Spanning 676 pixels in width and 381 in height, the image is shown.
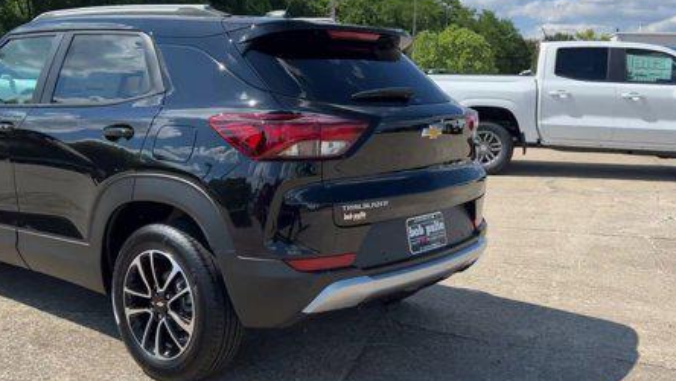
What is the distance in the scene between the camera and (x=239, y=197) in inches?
135

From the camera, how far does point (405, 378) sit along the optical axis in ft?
13.1

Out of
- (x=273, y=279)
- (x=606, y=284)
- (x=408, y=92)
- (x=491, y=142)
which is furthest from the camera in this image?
(x=491, y=142)

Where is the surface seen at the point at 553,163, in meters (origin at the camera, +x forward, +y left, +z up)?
(13.17, -3.52, 0.44)

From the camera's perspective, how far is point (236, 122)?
3480mm

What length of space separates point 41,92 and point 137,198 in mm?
1155

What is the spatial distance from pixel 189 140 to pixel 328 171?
0.67 meters

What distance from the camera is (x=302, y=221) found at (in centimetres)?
342

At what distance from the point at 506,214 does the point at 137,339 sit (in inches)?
213

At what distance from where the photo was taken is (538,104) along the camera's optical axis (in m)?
11.3

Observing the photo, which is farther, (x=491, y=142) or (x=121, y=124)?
(x=491, y=142)

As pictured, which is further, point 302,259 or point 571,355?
point 571,355

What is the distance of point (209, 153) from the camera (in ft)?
11.6

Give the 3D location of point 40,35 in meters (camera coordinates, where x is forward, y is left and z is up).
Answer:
(4.63, 1.80, 0.93)

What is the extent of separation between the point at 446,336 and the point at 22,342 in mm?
2430

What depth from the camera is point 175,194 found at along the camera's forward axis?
3.61m

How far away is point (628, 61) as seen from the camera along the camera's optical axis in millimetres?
11113

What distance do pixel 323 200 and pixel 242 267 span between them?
463mm

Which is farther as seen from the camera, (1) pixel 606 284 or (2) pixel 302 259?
(1) pixel 606 284

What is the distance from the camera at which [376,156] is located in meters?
3.67

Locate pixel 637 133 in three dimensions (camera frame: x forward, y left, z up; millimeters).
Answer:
(11005, -4054, 778)

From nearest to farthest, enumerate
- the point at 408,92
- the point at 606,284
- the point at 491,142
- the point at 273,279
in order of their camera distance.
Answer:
the point at 273,279
the point at 408,92
the point at 606,284
the point at 491,142

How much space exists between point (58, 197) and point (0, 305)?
1.24 meters
